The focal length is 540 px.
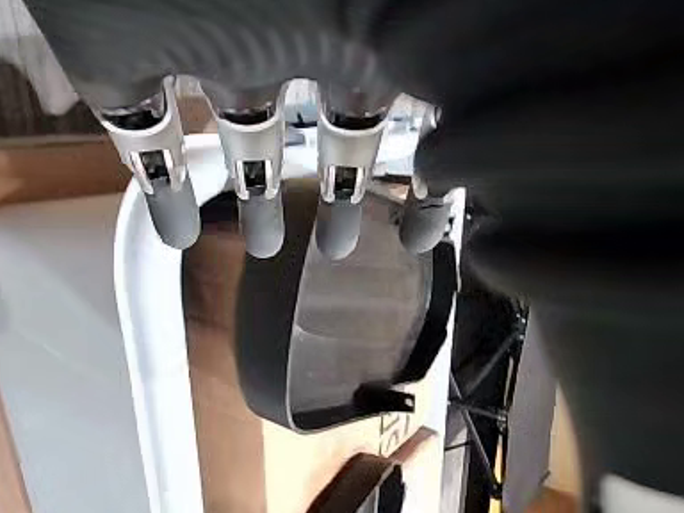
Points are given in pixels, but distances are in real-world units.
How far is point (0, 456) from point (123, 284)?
379 mm

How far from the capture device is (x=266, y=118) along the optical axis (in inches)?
5.28

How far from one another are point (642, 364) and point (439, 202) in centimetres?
8.8

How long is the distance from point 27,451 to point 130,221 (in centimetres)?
33.3

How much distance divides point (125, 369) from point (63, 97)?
460 millimetres

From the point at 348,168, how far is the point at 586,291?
0.326ft

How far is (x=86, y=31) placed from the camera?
0.079 metres

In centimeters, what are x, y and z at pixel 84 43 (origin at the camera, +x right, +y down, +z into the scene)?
(-3.8, -3.1, 8.2)

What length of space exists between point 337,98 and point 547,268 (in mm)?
75

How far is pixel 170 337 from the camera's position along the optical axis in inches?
10.83

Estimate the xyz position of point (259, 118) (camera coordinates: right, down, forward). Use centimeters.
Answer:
(-2.0, -3.2, 13.3)

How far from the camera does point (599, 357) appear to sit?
0.053 m

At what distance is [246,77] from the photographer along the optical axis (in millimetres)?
84

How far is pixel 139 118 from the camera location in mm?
119

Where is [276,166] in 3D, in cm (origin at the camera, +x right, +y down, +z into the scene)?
(-1.8, -2.5, 15.4)

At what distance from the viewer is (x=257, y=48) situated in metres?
0.076

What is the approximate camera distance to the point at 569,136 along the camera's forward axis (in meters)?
0.051

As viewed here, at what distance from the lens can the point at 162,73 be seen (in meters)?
0.088
